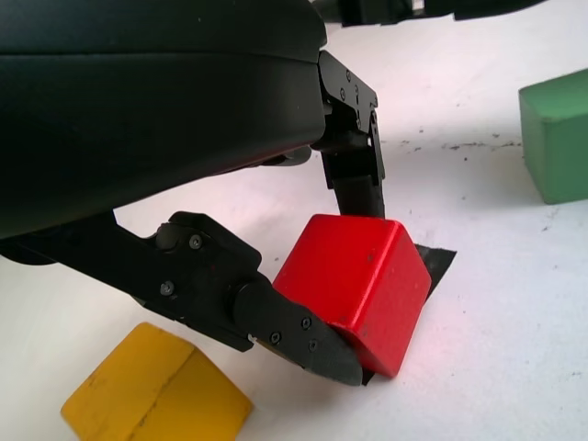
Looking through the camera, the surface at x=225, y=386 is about 14.5cm away.
